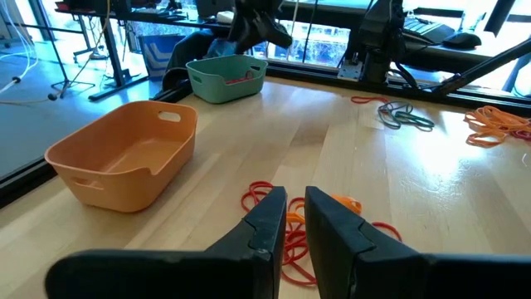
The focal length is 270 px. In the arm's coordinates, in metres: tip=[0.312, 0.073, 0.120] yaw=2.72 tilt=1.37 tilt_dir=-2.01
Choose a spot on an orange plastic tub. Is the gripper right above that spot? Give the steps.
Orange plastic tub: at (117, 161)
Where the gripper would land: below the image
Gap right in the image ≈ -0.192 m
Gap up in the image ≈ 0.196 m
Image right, in the arm's axes = (cos(yaw), sin(yaw)) = (cos(2.72), sin(2.72)) = (-0.912, 0.409)
Image up, in the arm's axes = (-sin(yaw), cos(yaw)) = (-0.409, -0.912)
Move = gap right · image right + gap up · image up = -0.192 · (-0.912, 0.409) + 0.196 · (-0.409, -0.912) = (0.095, -0.257) m
Goal = tip + move = (0.312, 0.073) + (0.095, -0.257) = (0.407, -0.184) m
Length of the move = √(0.095² + (-0.257)²) = 0.274 m
Lined up (within 0.02 m)? 0.274 ≥ 0.02, so no
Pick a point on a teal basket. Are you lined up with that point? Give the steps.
Teal basket: at (211, 81)
Where the gripper would land: below the image
Gap right in the image ≈ -0.108 m
Gap up in the image ≈ 0.398 m
Image right, in the arm's axes = (cos(yaw), sin(yaw)) = (cos(2.72), sin(2.72)) = (-0.912, 0.409)
Image up, in the arm's axes = (-sin(yaw), cos(yaw)) = (-0.409, -0.912)
Move = gap right · image right + gap up · image up = -0.108 · (-0.912, 0.409) + 0.398 · (-0.409, -0.912) = (-0.064, -0.407) m
Goal = tip + move = (0.312, 0.073) + (-0.064, -0.407) = (0.248, -0.334) m
Length of the move = √((-0.064)² + (-0.407)²) = 0.412 m
Lined up (within 0.02 m)? 0.412 ≥ 0.02, so no
